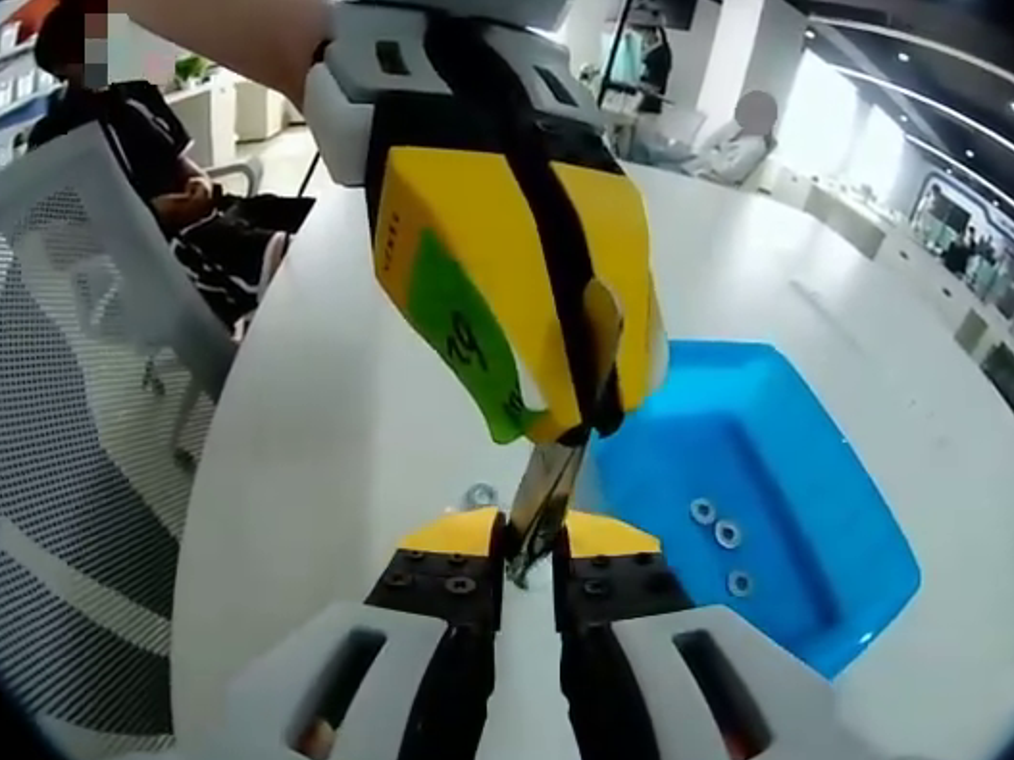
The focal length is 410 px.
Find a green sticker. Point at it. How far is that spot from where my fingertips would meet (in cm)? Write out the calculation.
Where the fingertips would meet: pixel (543, 516), depth ≈ 12.5 cm
Green sticker: pixel (449, 314), depth ≈ 6.2 cm
Ahead = object depth - fingertip depth = 6.2 - 12.5 = -6.3 cm
Right of the fingertips ≈ -1.7 cm
Down from the fingertips ≈ -6.4 cm
Straight-line distance = sqrt(ahead^2 + right^2 + down^2) = sqrt((-6.3)^2 + (-1.7)^2 + (-6.4)^2) = 9.1 cm
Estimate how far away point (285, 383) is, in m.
0.185
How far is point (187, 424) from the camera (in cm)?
74.0
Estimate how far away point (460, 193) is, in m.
0.061
